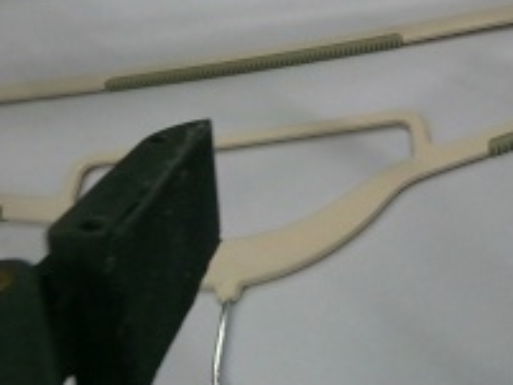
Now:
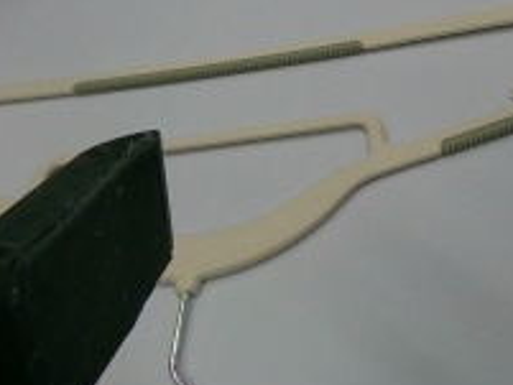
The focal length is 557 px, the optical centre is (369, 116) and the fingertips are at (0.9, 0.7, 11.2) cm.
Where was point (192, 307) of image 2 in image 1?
[233, 314]
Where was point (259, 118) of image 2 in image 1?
[297, 115]
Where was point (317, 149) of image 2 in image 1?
[359, 148]
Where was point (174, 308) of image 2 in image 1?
[215, 316]
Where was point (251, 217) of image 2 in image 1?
[292, 221]
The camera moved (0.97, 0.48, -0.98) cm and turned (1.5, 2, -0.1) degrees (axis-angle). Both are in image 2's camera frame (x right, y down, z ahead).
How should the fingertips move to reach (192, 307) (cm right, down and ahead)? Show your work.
Match in image 1: (233, 314)
Lens distortion: small
Without the rotation = (233, 314) rotated by (-1.5, -2, 0.1) degrees = (210, 332)
Disparity in y = 332 - 307 = 25 px
Pixels from centre = 332 - 116 = 216 px
Depth = (focal length × move down - pixels from centre × move ahead) / disparity = (557 × 0.48 - 216 × (-0.98)) / 25 = (267.36 - (-211.68)) / 25 = 479.04 / 25 = 19.2 cm
Right of the camera = (x - centre x) × depth / focal length = (192 - 369) × 19.2 / 557 = -6.1 cm
Down from the camera = (y - centre y) × depth / focal length = (307 - 116) × 19.2 / 557 = 6.6 cm
From the fingertips = (right, down, depth) - fingertips = (-6.1, 6.6, 19.2) - (0.9, 0.7, 11.2) = (-7.0, 5.9, 8.0) cm
Between the fingers? no
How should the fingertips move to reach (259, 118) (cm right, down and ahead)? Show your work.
Match in image 1: (297, 115)
Lens distortion: small
Without the rotation = (297, 115) rotated by (-1.5, -2, 0.1) degrees = (277, 129)
Disparity in x = 277 - 259 = 18 px
Pixels from centre = 277 - 369 = -92 px
Depth = (focal length × move right - pixels from centre × move ahead) / disparity = (557 × 0.97 - (-92) × (-0.98)) / 18 = (540.29 - 90.16) / 18 = 450.13 / 18 = 25.0 cm
Right of the camera = (x - centre x) × depth / focal length = (259 - 369) × 25.0 / 557 = -4.9 cm
Down from the camera = (y - centre y) × depth / focal length = (118 - 116) × 25.0 / 557 = 0.1 cm
From the fingertips = (right, down, depth) - fingertips = (-4.9, 0.1, 25.0) - (0.9, 0.7, 11.2) = (-5.8, -0.6, 13.8) cm
Between the fingers? no
